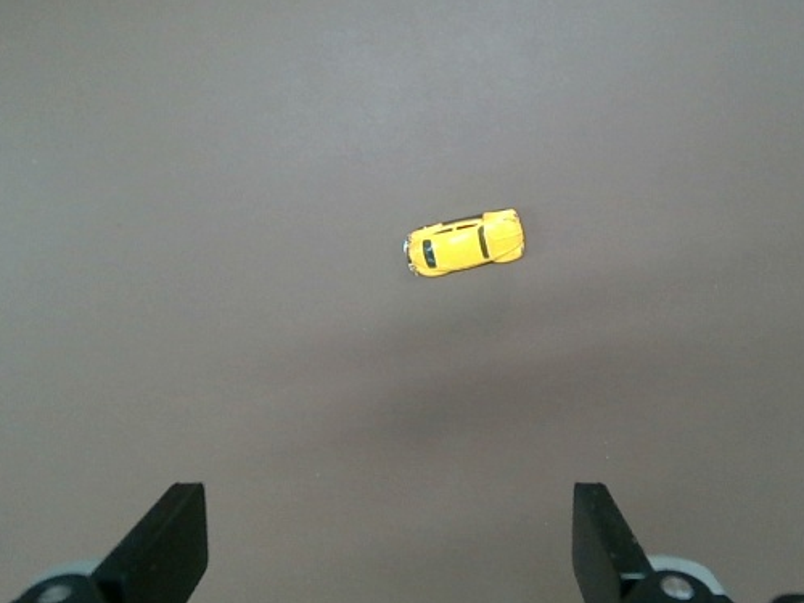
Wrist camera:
Q1. Does the yellow beetle car at [488, 238] lie left or right of the jaws?
A1. Right

Q2. How far does the arm still need to advance before the fingertips are even with the yellow beetle car at [488, 238], in centimeters? Roughly is fine. Don't use digits.
A2. Forty centimetres

Q3. In the gripper's camera frame: up or down to point at the yellow beetle car at [488, 238]?
A3. Up

